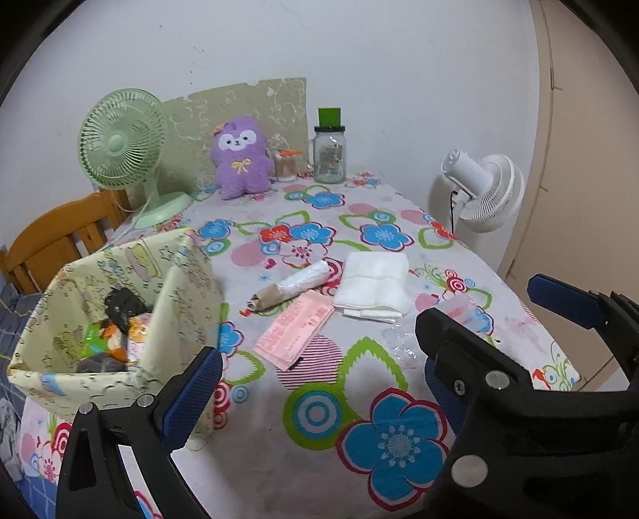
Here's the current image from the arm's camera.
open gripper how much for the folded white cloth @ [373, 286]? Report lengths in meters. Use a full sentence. Width-wise, the folded white cloth @ [373, 286] comes in at 0.069 meters.
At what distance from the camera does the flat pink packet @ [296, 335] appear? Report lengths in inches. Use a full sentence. From where the picture was taken, the flat pink packet @ [296, 335] is about 8.6 inches away.
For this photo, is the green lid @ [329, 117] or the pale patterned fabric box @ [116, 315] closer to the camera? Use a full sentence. Between the green lid @ [329, 117] and the pale patterned fabric box @ [116, 315], the one that comes first in depth is the pale patterned fabric box.
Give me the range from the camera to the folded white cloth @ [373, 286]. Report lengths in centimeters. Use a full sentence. The folded white cloth @ [373, 286] has a depth from the camera of 24.5 centimeters.
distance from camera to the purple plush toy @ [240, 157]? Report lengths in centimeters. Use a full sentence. The purple plush toy @ [240, 157] sits 49.3 centimeters from the camera.
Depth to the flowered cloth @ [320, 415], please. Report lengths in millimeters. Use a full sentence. Relative to the camera, the flowered cloth @ [320, 415] sits at a depth of 168 millimeters.
